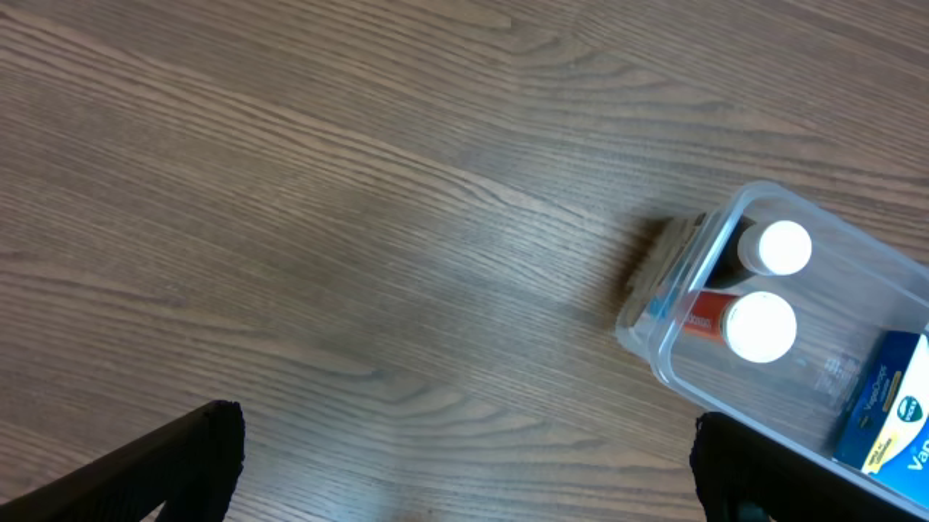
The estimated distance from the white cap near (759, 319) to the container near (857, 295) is 0.23 m.
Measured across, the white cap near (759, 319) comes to 0.04 m.
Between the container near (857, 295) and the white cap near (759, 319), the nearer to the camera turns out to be the white cap.
